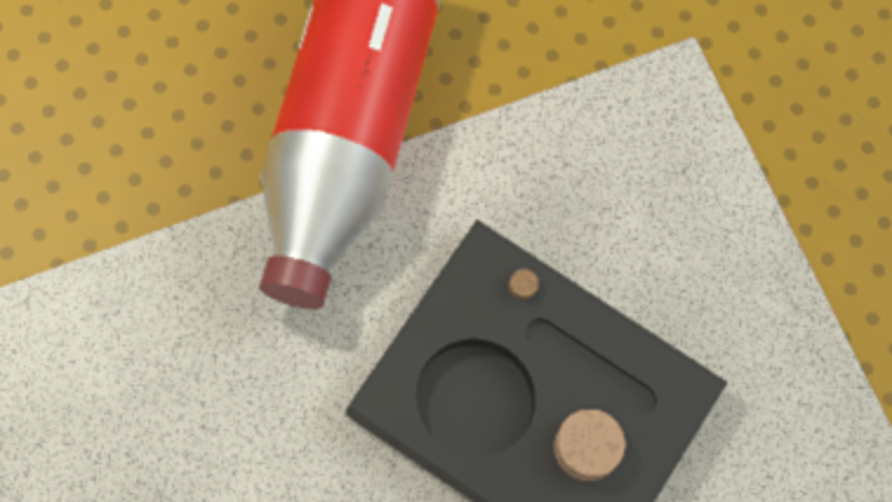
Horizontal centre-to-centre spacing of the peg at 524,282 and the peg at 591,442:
3.0 in
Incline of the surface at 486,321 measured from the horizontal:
0 degrees
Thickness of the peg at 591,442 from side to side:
1.1 in
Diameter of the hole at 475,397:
2.1 in
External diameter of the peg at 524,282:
0.5 in
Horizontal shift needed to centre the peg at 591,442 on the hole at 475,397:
2.1 in
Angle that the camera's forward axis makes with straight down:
19 degrees
